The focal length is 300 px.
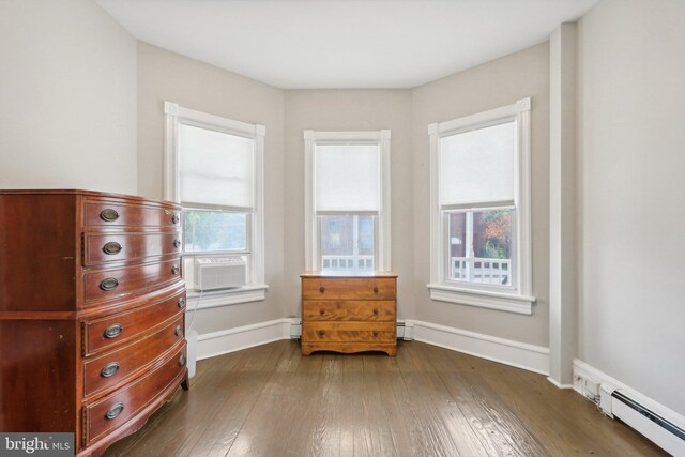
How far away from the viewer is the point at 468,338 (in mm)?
2910

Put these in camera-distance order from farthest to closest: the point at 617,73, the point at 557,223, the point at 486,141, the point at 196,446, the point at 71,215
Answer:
the point at 486,141 → the point at 557,223 → the point at 617,73 → the point at 196,446 → the point at 71,215

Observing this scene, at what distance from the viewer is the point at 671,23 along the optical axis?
163 cm

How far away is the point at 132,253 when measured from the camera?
162 centimetres

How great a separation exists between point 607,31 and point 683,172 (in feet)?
3.70

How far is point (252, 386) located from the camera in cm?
228

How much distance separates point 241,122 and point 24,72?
5.10 ft

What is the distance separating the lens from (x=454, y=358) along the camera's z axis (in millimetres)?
2805

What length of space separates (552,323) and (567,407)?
23.4 inches

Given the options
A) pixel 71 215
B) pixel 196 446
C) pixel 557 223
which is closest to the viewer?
pixel 71 215

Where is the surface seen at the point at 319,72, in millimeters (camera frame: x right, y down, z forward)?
(-226, -1532, 2957)

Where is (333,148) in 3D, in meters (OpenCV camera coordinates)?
(-0.10, -0.87, 3.28)

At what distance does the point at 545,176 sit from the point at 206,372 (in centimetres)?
327

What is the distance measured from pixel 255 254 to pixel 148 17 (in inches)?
83.3

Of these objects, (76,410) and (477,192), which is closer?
(76,410)

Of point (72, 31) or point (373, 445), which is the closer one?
point (373, 445)

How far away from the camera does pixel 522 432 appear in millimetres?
1751

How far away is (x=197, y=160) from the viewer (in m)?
2.81

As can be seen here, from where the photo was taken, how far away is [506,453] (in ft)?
5.24

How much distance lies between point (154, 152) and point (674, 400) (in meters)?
3.86

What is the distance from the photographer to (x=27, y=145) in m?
1.71

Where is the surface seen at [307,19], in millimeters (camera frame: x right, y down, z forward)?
(-260, -1560, 2254)

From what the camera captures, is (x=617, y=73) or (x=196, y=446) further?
(x=617, y=73)
